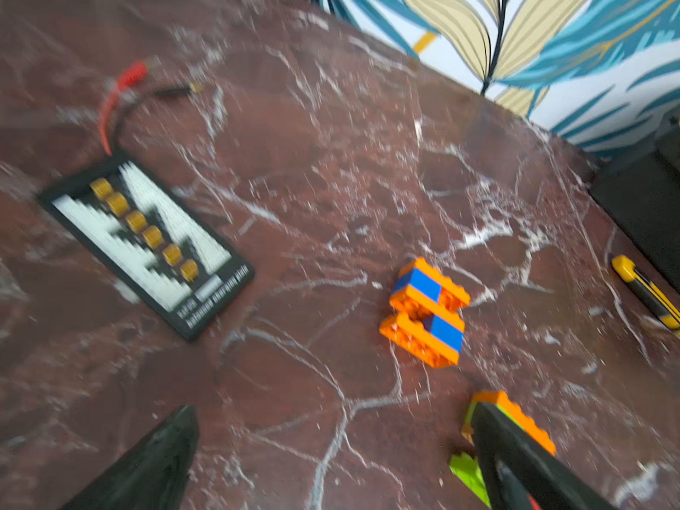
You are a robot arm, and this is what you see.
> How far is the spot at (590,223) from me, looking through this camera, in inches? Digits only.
19.1
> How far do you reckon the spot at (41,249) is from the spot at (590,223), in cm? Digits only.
69.2
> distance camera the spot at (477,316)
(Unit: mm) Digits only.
316
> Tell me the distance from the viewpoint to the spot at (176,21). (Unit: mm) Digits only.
320
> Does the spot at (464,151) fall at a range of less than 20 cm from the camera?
No
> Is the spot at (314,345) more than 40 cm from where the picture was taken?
No
